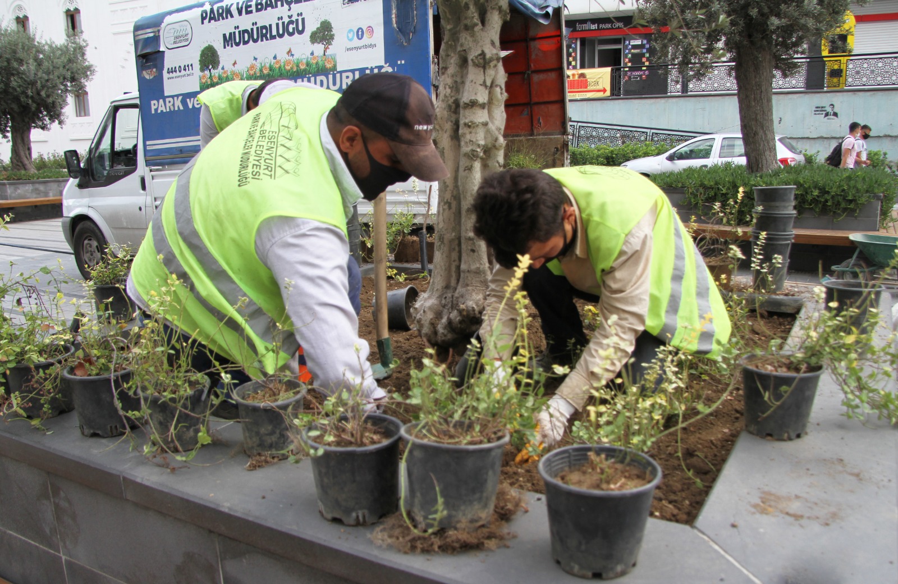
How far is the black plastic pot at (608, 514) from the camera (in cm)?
149.3
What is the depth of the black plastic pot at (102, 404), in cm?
246.5
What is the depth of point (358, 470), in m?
1.753
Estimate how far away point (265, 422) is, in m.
2.170
